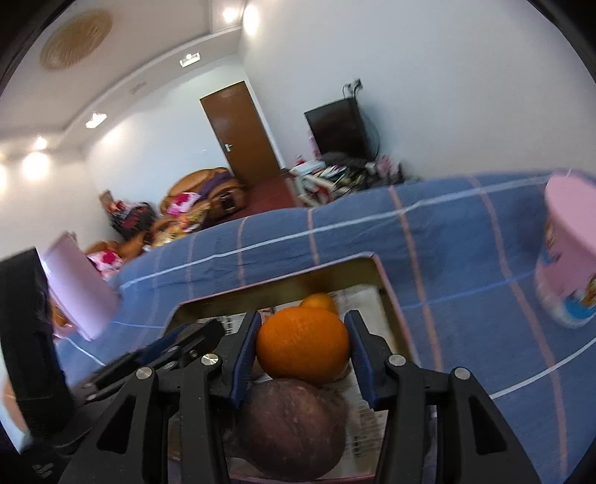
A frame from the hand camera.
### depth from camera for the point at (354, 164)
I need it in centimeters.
144.2 centimeters

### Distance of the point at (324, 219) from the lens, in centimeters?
22.6 centimeters

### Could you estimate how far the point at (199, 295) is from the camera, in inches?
10.7 inches

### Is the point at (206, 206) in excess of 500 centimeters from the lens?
no

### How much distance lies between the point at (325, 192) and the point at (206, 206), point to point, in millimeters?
1577 millimeters

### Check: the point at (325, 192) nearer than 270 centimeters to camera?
yes

